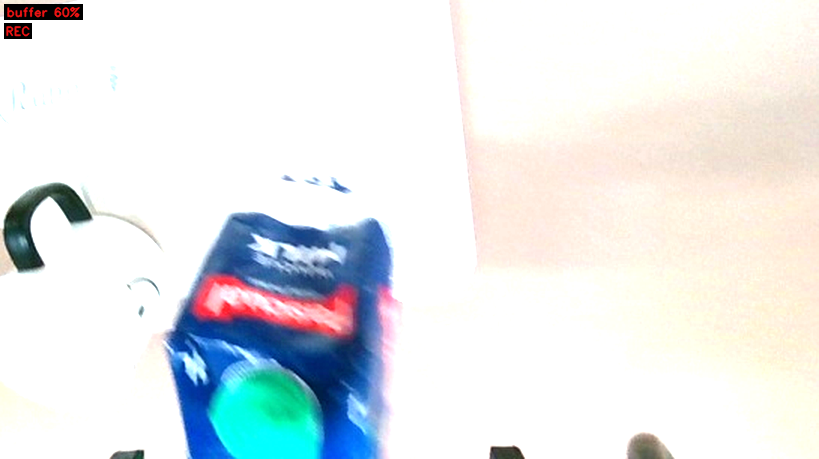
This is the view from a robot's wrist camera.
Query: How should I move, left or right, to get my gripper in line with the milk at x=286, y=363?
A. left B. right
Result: A.
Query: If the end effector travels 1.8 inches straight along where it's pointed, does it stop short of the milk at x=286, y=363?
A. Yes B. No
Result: B.
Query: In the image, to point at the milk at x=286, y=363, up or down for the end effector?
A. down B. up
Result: B.
